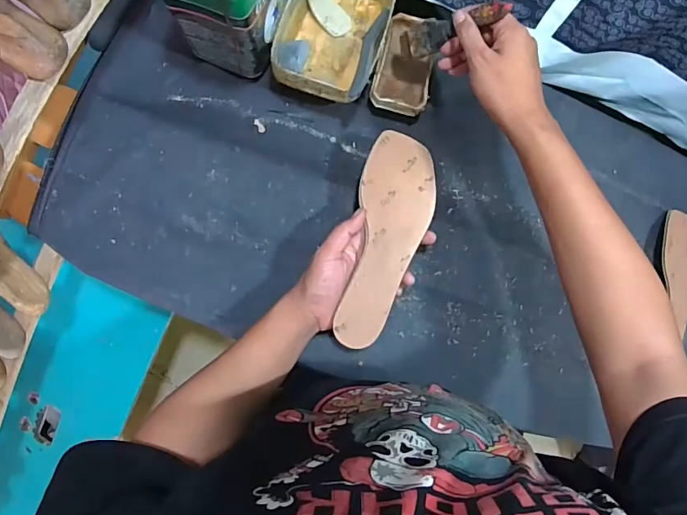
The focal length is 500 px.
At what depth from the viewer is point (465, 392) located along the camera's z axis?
0.600 m

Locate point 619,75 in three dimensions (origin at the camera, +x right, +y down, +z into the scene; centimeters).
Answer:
(50.8, -32.0, 77.3)

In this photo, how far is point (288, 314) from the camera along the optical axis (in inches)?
19.98

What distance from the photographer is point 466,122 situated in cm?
63.7

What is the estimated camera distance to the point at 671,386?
0.312 meters

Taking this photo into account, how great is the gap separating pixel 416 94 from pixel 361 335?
305 mm

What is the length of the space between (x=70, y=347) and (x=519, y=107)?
2.735 feet

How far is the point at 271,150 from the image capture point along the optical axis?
61.3 cm

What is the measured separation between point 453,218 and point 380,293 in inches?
6.74

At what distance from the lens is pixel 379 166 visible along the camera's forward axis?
0.547 metres

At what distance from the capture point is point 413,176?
1.801 feet

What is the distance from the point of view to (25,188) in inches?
22.62

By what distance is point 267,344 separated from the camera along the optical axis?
1.607 ft

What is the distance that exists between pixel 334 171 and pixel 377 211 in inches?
4.39

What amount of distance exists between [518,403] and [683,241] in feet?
1.133

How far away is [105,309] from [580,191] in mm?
775

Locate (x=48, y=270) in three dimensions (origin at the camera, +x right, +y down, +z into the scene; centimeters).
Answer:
(-39.9, 3.0, 59.9)

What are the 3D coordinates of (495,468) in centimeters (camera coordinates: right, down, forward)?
(10.6, 15.5, 32.9)
